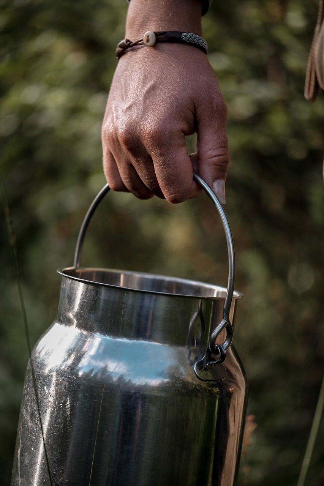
Between the braided leather bracelet at (163,38) and the rim of the can at (148,275), the one closer to the camera is the braided leather bracelet.
Taking its longest dimension, the braided leather bracelet at (163,38) measures about 5.7 centimetres.
At its longest, the can lip at (149,283) measures roughly 14.0 centimetres.
Taking depth into account, the can lip at (149,283) and the braided leather bracelet at (163,38) are 18.3 centimetres apart.
In the real world, the longest dimension of the rim of the can at (148,275) is about 13.7 centimetres.
